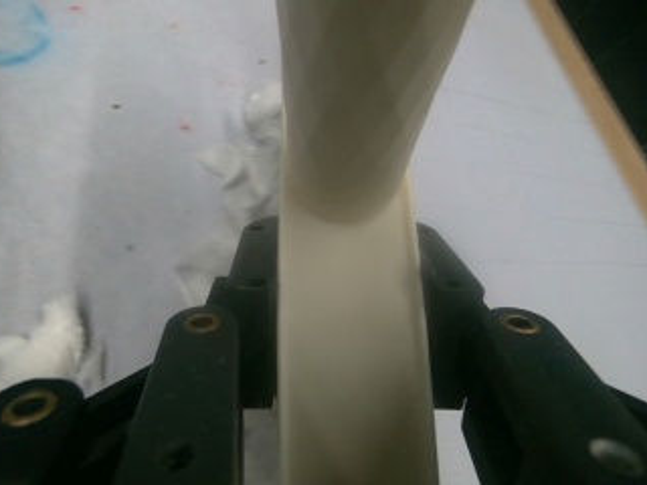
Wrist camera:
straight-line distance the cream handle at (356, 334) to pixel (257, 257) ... 26 mm
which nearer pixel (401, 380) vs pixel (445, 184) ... Pixel (401, 380)
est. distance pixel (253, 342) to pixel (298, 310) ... 10 mm
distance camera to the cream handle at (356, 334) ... 80 mm
